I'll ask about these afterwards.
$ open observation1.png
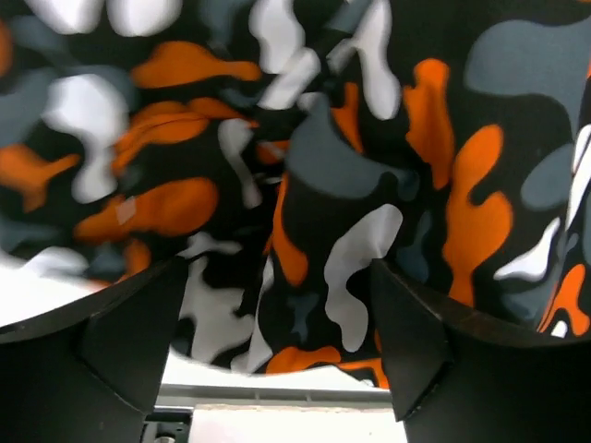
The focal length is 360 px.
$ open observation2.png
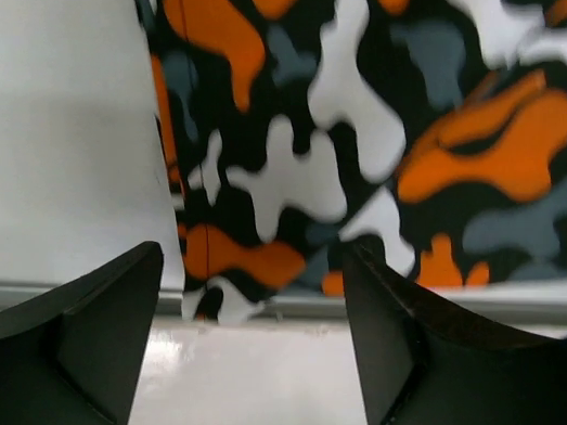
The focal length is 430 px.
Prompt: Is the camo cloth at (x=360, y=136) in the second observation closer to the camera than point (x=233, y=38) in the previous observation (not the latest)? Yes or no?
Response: No

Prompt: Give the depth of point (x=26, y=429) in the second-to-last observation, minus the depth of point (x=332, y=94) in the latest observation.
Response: -9.2 cm

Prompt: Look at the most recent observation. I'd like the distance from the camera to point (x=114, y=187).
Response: About 17.8 cm

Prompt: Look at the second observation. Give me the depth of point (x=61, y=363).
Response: About 7.8 cm

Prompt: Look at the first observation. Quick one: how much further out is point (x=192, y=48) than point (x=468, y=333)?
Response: About 7.4 cm

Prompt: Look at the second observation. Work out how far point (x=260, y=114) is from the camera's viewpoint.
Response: About 16.0 cm

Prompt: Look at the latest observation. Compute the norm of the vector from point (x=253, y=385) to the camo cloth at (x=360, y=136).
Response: About 21.9 cm

